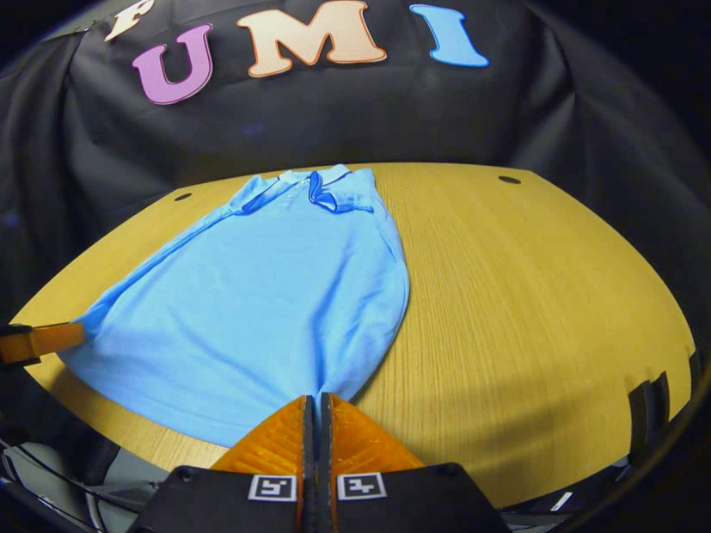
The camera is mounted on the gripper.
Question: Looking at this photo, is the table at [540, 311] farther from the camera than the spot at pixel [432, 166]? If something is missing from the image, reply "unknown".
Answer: no

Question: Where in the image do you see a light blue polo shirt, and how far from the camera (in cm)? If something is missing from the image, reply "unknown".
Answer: [266, 303], 25 cm

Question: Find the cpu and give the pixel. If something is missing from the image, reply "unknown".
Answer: unknown

